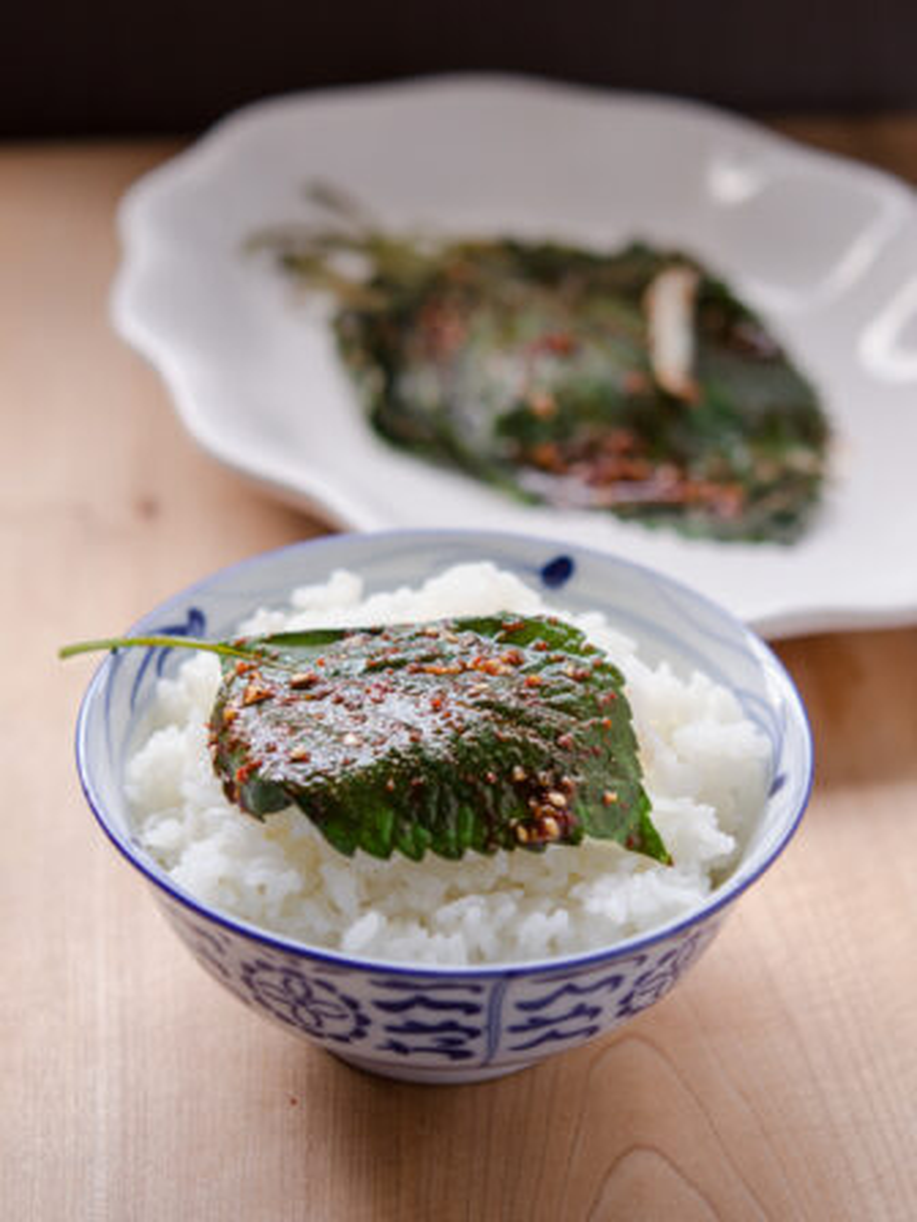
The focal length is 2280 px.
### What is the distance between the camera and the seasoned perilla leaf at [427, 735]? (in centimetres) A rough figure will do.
37 centimetres.

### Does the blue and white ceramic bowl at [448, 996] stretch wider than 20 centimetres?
No.

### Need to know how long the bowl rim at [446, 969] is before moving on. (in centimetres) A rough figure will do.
11 centimetres.

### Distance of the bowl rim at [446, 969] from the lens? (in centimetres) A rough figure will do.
34 centimetres.

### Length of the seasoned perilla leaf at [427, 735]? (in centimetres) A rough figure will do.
10 centimetres.

